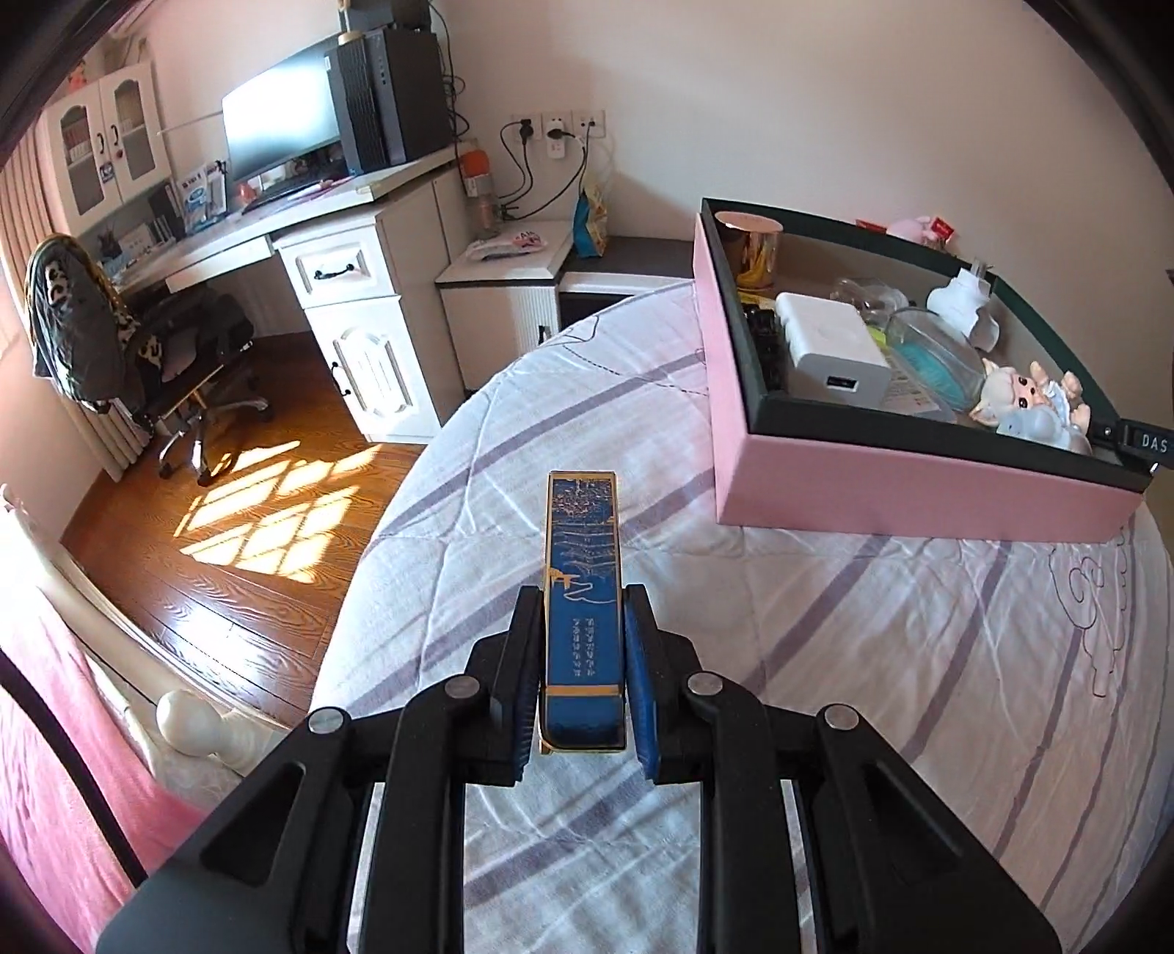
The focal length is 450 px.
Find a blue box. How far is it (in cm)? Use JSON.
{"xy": [580, 707], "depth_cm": 9.1}
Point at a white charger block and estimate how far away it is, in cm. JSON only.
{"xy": [837, 362], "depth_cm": 13.7}
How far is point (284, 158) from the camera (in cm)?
87.2
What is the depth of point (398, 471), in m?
1.16
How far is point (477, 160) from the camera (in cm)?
94.8
